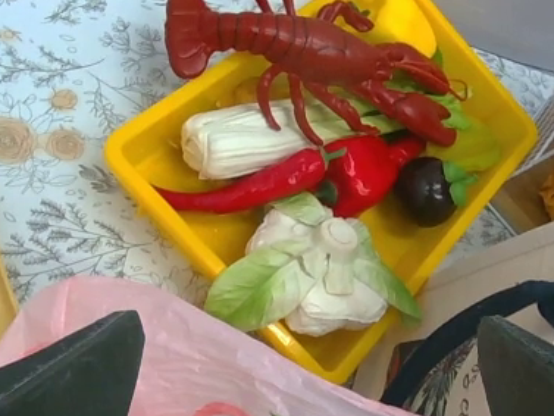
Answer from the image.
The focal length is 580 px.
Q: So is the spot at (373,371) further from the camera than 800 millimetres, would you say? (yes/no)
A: no
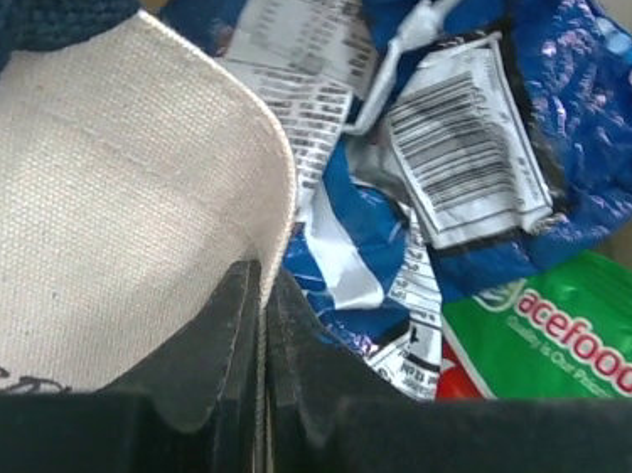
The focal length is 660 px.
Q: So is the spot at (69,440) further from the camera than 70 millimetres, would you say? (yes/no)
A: no
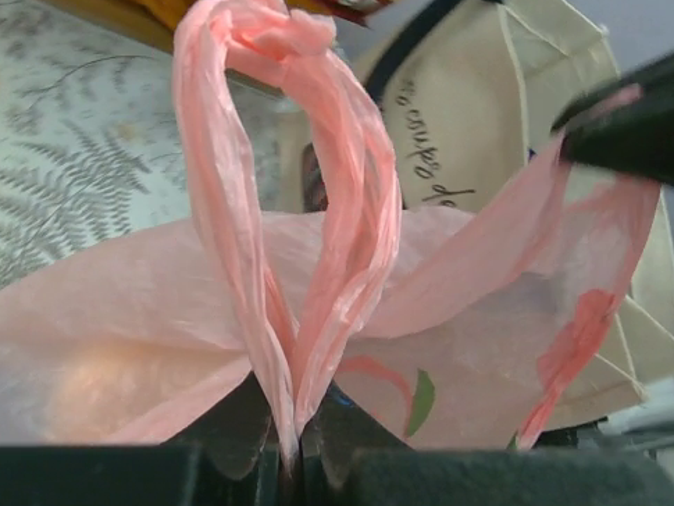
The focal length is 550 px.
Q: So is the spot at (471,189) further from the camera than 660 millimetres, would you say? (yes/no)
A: no
